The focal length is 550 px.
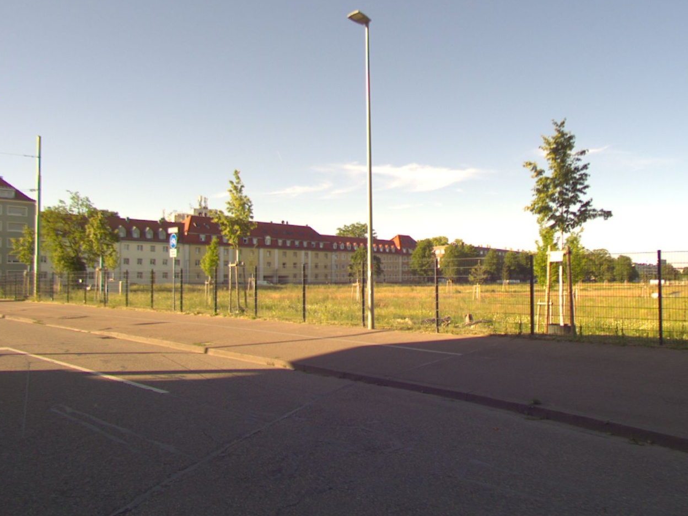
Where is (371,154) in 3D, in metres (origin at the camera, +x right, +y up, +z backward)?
(0.75, 2.71, -14.73)

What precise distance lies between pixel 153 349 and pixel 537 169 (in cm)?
1004

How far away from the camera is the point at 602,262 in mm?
10359

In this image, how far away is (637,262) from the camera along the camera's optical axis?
32.2ft

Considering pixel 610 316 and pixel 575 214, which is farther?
pixel 610 316

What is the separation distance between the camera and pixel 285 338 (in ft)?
45.4

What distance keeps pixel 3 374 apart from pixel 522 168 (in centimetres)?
1112

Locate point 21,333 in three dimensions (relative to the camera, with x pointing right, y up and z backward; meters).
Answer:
(-9.85, -2.26, -17.48)

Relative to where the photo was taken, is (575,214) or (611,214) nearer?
(611,214)

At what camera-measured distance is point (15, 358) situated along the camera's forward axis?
1120 centimetres

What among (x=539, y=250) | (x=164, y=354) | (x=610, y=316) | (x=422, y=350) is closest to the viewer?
(x=422, y=350)

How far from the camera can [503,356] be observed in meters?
9.88

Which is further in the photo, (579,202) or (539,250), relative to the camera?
(539,250)

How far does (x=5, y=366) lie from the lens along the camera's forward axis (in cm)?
1006

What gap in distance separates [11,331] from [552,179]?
56.3 ft

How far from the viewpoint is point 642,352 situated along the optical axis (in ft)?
30.9

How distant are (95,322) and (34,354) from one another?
9483 millimetres

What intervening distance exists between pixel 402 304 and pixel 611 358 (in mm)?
40329

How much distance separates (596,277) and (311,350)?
232 inches

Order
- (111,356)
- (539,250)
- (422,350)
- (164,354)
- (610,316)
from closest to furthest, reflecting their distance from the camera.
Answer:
(422,350) < (111,356) < (164,354) < (539,250) < (610,316)

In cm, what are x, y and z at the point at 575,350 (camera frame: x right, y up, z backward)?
(435, -170, -1010)

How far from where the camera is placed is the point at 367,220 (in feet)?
47.7

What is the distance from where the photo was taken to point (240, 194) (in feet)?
75.1
